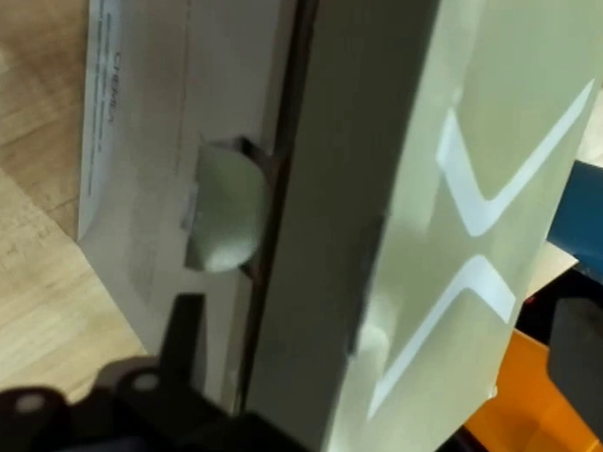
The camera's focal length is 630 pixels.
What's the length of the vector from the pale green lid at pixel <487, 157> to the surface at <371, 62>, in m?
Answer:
0.042
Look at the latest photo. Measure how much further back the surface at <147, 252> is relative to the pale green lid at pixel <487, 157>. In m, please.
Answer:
0.070
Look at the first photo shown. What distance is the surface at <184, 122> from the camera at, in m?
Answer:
0.184
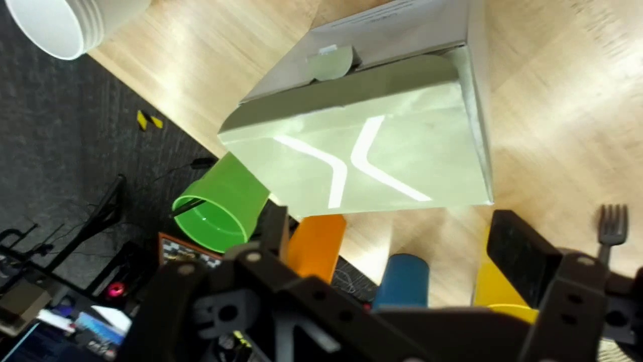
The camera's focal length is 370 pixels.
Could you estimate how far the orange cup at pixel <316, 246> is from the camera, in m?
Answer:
0.487
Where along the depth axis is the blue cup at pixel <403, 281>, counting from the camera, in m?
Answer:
0.516
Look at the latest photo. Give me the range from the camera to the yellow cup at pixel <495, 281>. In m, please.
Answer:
0.389
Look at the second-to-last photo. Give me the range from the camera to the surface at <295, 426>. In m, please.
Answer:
0.145
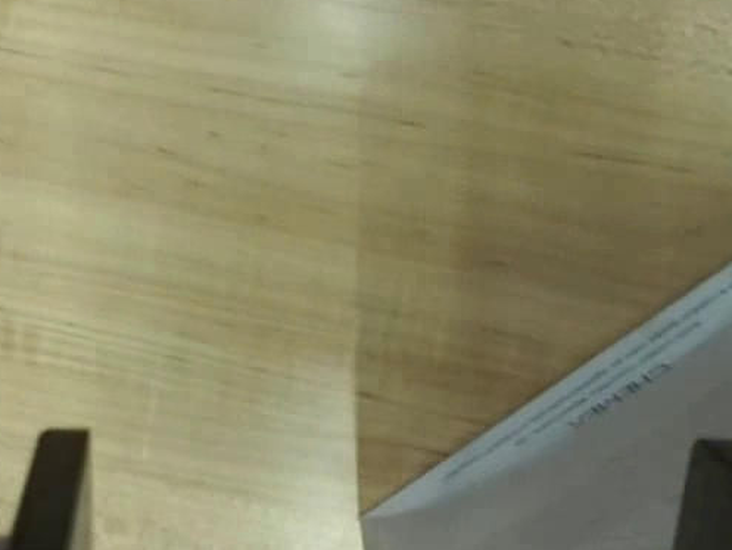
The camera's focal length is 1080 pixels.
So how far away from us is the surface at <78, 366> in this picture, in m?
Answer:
0.311
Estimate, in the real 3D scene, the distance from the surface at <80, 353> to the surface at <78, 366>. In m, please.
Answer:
0.004
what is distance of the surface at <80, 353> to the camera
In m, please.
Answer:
0.311
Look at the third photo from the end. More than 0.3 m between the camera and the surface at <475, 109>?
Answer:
No.
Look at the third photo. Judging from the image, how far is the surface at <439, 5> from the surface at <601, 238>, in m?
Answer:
0.077
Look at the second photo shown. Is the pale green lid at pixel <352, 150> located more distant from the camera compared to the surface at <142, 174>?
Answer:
No.
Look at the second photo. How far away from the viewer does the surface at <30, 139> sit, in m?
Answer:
2.440
